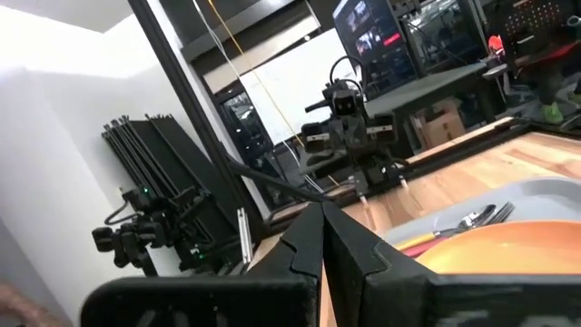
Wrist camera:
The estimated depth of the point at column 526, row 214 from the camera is 0.42 m.
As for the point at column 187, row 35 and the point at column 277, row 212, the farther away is the point at column 187, row 35.
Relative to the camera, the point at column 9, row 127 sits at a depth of 2.63 m.
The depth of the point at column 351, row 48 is 1.52 m.
